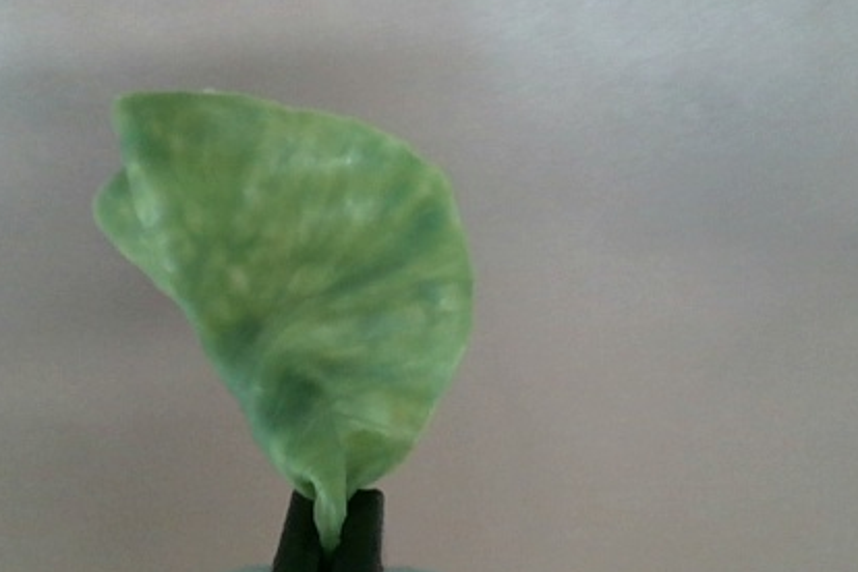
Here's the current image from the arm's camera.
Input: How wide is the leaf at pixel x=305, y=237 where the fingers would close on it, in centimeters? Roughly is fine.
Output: About 6 cm.
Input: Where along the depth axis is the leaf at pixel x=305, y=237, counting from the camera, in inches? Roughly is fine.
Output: It's 7 in away.
